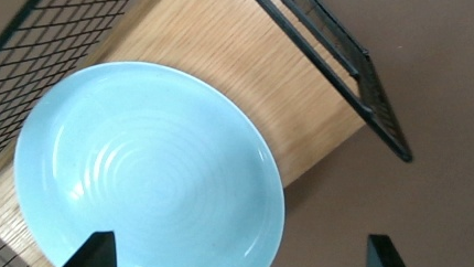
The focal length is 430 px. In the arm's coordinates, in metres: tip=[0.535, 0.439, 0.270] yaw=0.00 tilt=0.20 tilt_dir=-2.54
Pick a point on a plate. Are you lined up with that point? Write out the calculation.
Plate: at (132, 149)
Going straight down, the gripper lands at: (285, 142)
Error right in the image ≈ -0.097 m
Error up in the image ≈ -0.003 m
Image right, in the arm's axes = (cos(yaw), sin(yaw)) = (cos(0.00), sin(0.00)) = (1.000, 0.000)
Image up, in the arm's axes = (-sin(yaw), cos(yaw)) = (0.000, 1.000)
Move = error right × image right + error up × image up = -0.097 × (1.000, 0.000) + (-0.003) × (0.000, 1.000) = (-0.097, -0.003) m
Target = tip + move = (0.535, 0.439) + (-0.097, -0.003) = (0.438, 0.436) m
Length of the move = √((-0.097)² + (-0.003)²) = 0.097 m
Lined up (within 0.02 m)? 0.097 ≥ 0.02, so no
